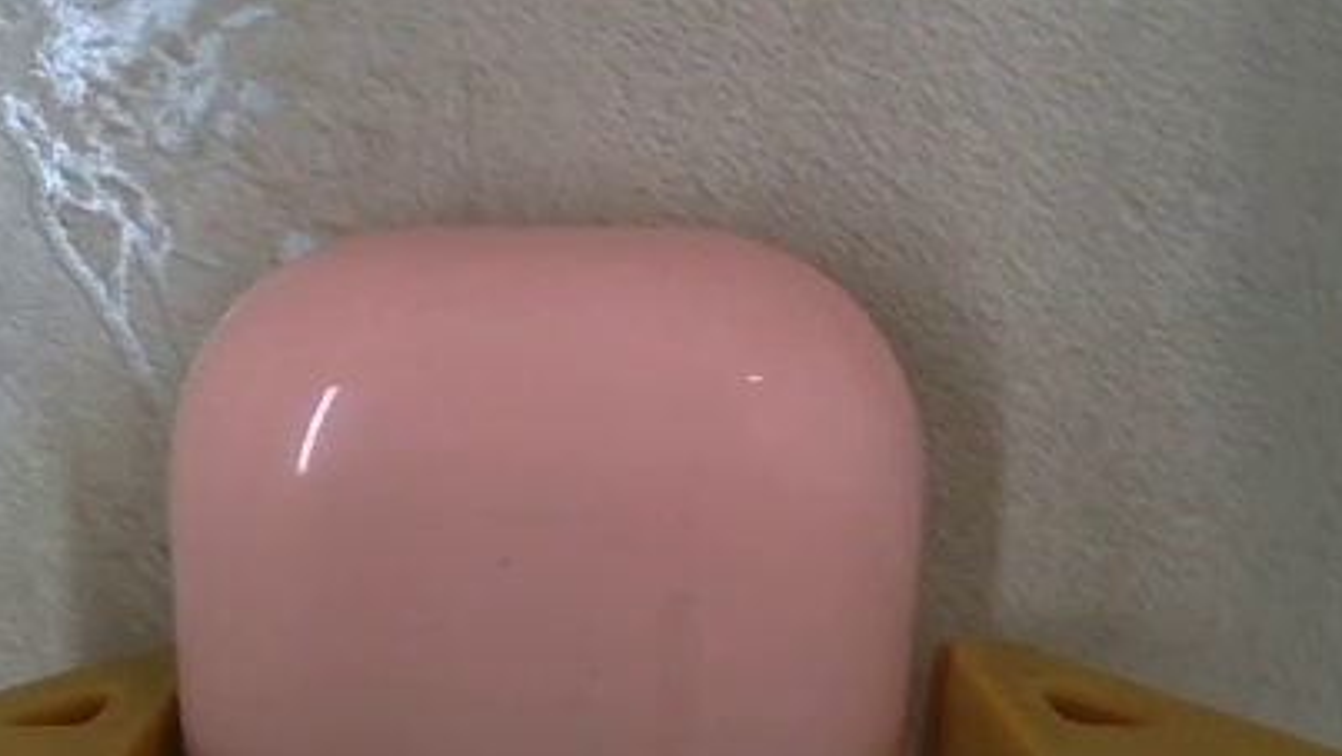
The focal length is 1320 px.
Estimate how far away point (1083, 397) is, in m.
0.09
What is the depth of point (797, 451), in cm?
7.2
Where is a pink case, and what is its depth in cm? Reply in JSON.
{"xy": [544, 511], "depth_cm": 7.1}
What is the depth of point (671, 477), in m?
0.07
